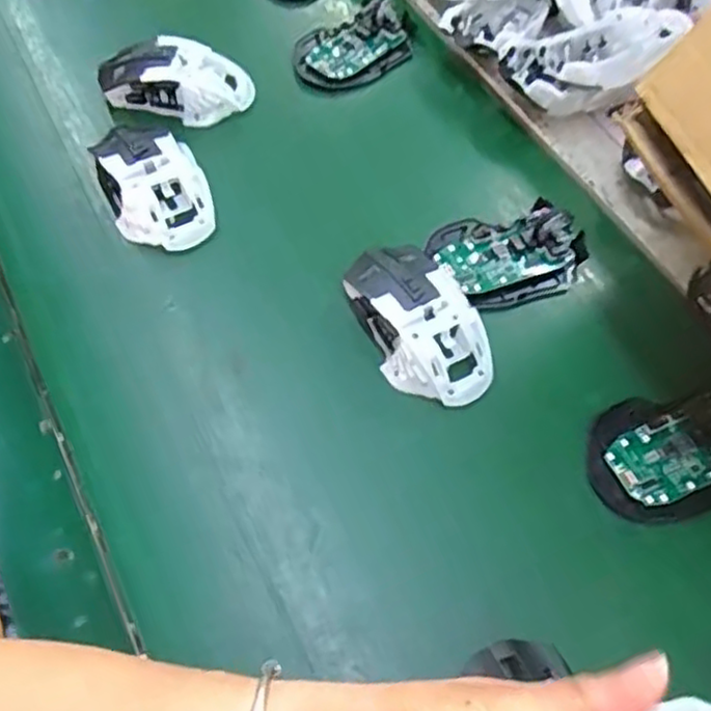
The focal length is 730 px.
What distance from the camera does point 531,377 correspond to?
45.7cm

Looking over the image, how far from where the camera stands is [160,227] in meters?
0.49

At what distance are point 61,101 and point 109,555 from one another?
1.183 feet

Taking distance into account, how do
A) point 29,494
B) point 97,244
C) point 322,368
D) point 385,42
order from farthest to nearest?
1. point 385,42
2. point 97,244
3. point 322,368
4. point 29,494

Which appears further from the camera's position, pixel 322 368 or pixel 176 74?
pixel 176 74

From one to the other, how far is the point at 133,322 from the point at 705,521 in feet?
1.20

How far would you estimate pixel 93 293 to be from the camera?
48.5cm

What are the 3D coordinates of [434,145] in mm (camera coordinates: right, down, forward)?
(64, -169, 589)

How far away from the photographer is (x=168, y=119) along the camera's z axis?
55.3 cm

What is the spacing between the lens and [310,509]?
1.350ft

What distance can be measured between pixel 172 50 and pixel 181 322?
0.730 feet

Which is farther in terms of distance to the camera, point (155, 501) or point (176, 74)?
point (176, 74)

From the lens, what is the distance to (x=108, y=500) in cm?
41.4

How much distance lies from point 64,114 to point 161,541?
34.3cm

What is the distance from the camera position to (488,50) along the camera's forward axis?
58.5cm

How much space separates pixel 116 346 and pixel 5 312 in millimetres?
76

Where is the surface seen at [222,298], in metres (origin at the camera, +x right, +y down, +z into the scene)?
(-0.088, -0.038, 0.483)

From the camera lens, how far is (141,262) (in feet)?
1.63

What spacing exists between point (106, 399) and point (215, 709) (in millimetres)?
216

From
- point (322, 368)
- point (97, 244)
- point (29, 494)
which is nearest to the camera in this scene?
point (29, 494)

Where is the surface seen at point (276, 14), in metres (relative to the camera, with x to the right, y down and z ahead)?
(-0.069, -0.299, 0.637)

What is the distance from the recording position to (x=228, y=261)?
0.50 meters

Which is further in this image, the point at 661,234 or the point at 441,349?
the point at 661,234
